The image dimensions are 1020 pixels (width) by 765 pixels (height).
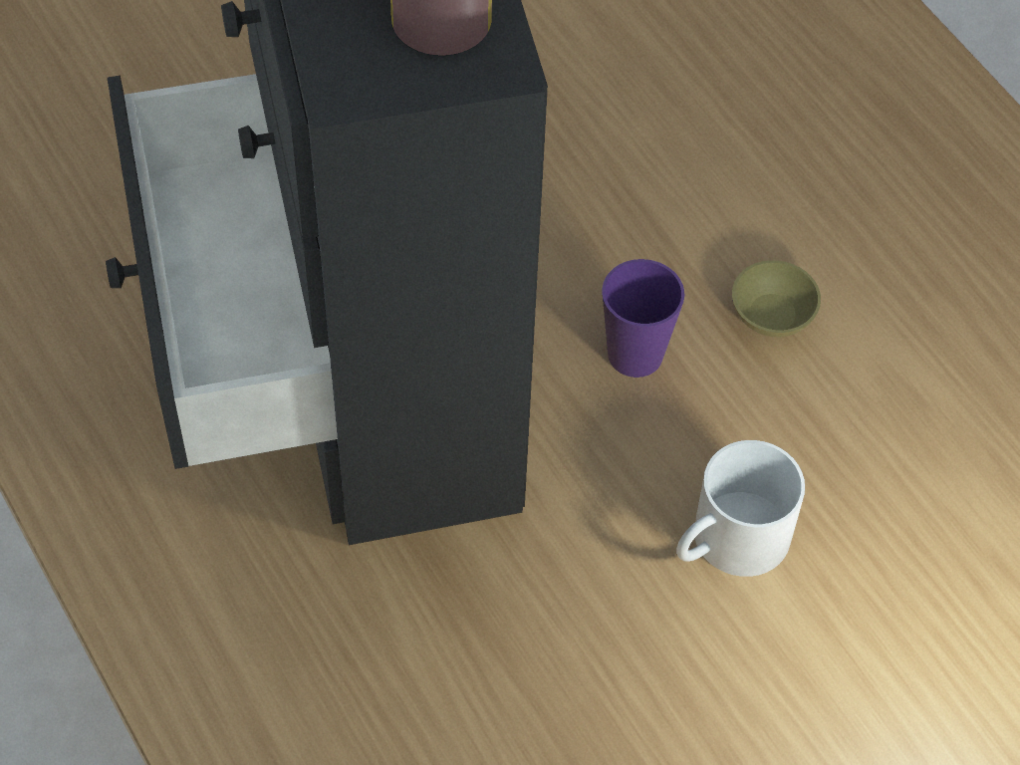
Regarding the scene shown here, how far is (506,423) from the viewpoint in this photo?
5.904 ft

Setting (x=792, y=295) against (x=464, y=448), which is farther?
(x=792, y=295)

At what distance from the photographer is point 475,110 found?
4.730 feet

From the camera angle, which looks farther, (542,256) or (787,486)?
(542,256)

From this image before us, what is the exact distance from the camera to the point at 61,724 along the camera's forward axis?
8.674 feet

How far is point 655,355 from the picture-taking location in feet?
6.534

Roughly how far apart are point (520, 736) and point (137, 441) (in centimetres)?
47.0

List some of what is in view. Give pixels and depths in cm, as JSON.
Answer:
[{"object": "cup", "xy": [640, 303], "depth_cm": 201.7}, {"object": "mug", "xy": [746, 497], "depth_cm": 194.8}]

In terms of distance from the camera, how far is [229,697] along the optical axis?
1830mm

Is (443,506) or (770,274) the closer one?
(443,506)

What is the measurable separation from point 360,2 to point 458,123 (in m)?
0.121

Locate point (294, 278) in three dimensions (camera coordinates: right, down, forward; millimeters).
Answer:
(-196, -95, 1884)

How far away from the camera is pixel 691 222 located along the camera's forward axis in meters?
2.130

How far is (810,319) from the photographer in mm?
2027

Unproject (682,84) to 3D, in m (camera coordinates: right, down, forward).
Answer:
(0.186, -0.322, 2.233)

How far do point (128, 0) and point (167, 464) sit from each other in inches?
23.70

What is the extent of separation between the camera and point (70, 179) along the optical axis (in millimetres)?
2144

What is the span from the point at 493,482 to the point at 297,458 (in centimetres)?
20.7
